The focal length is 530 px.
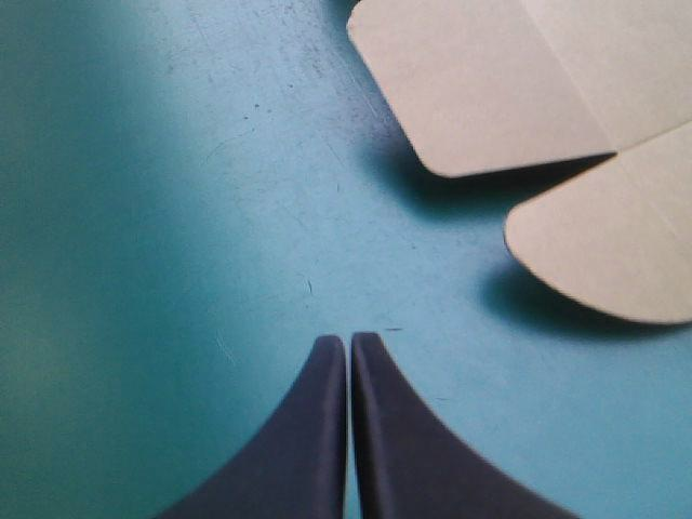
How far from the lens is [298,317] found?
11.19 inches

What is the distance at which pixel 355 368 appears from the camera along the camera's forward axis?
100 mm

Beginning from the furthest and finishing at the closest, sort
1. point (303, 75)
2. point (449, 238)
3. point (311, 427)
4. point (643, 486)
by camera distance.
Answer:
point (303, 75) → point (449, 238) → point (643, 486) → point (311, 427)

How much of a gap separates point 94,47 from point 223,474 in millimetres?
427

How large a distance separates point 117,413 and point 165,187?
0.138 meters

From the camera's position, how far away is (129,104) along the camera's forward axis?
0.379 metres

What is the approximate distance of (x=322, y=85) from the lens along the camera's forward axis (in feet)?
1.256

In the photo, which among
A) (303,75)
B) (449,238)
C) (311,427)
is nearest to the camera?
(311,427)

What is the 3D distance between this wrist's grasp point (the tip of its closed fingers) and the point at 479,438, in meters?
0.156

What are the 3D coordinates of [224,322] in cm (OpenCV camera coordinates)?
(-6.2, 4.8, 28.4)

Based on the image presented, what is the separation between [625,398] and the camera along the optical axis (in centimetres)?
25.6

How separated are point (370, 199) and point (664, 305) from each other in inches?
6.40

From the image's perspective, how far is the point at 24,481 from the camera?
246 mm

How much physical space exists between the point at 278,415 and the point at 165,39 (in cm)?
40.0

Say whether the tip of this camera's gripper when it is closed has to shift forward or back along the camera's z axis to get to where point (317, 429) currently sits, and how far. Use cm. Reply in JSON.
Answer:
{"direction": "back", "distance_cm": 4.1}

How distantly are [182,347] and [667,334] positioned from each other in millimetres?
247

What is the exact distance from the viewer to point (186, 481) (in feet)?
0.798

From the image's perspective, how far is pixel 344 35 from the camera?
1.353 ft

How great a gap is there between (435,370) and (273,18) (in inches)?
12.04

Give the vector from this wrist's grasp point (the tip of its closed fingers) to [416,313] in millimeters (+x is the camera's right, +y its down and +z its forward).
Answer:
(38, 11, 163)

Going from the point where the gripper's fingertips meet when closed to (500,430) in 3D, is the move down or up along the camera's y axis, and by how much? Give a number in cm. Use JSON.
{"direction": "down", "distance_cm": 6.0}

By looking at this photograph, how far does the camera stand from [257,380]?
26.6cm

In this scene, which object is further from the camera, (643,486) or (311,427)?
(643,486)

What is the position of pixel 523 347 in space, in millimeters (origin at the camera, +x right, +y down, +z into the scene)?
(92, 58, 271)

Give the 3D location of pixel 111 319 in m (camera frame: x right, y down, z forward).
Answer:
(-0.123, 0.046, 0.288)

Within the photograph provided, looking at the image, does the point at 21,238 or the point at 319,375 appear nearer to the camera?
the point at 319,375

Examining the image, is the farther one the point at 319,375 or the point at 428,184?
the point at 428,184
